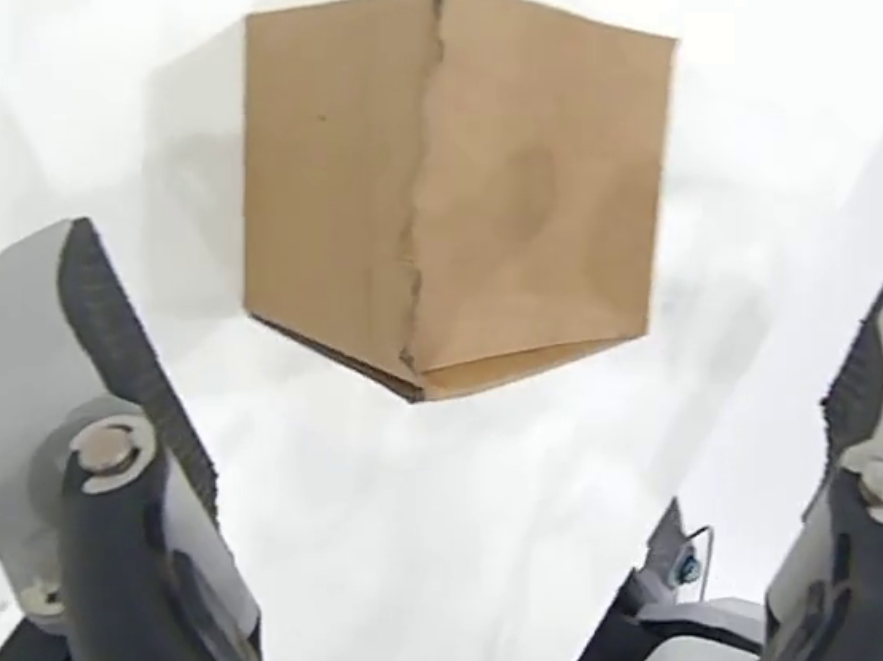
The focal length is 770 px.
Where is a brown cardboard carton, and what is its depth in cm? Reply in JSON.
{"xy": [456, 152], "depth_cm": 15.2}
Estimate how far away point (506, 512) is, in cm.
30.4
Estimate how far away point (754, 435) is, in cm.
209.5
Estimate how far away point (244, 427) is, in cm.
21.8
